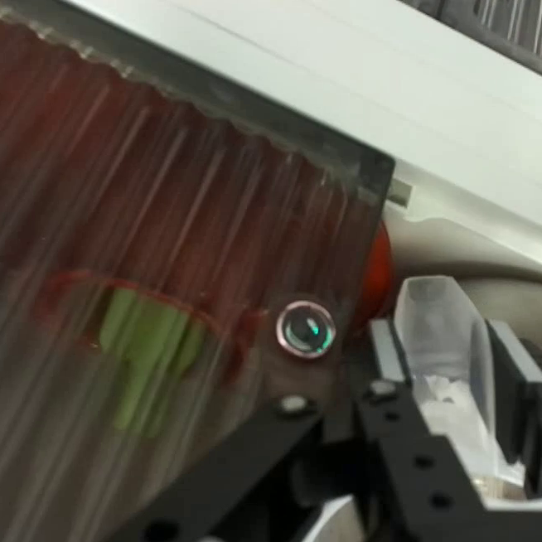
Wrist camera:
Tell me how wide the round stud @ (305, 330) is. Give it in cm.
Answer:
1.5 cm
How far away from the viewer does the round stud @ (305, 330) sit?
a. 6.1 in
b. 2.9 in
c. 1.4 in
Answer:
a
